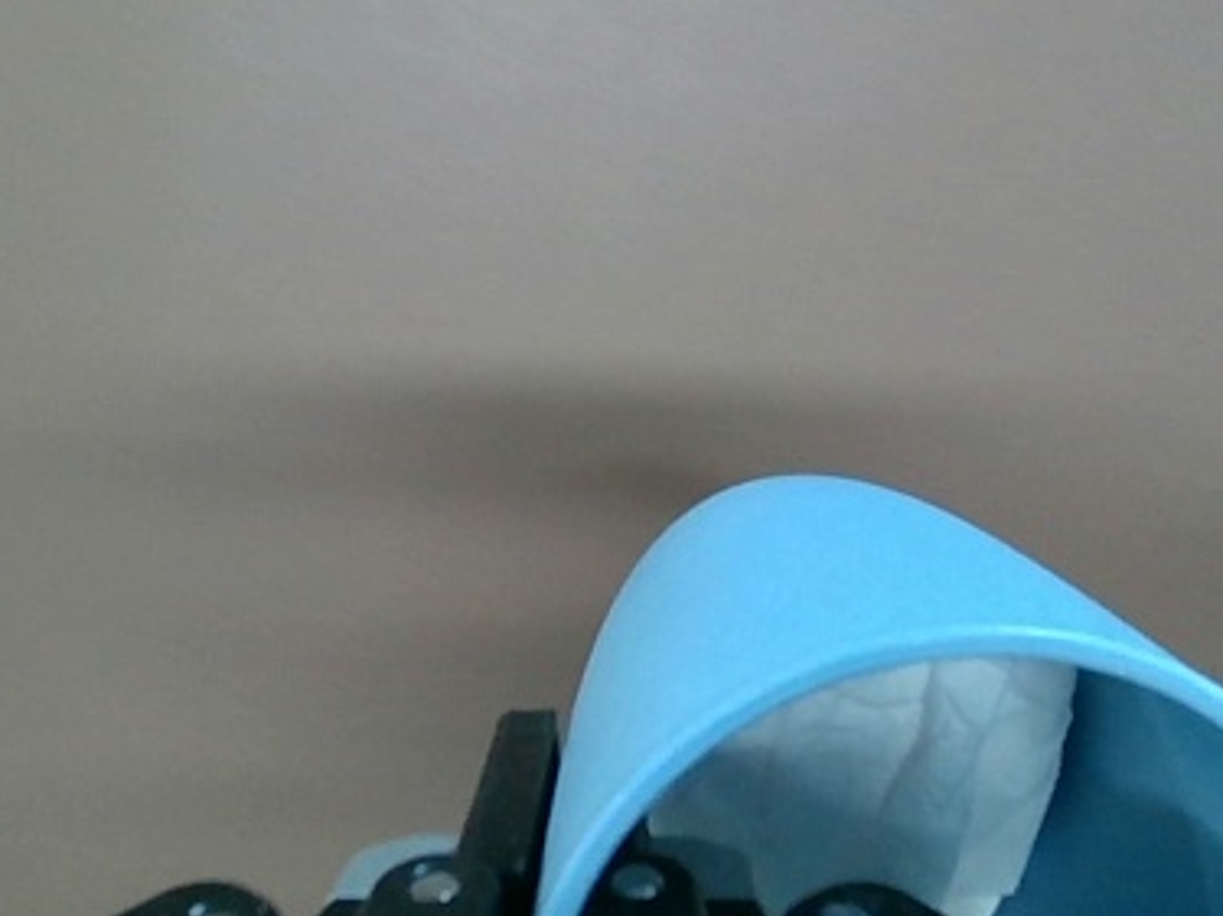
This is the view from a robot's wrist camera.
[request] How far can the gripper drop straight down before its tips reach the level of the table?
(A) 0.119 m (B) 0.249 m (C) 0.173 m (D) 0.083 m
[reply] C
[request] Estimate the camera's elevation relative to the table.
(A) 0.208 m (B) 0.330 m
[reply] B
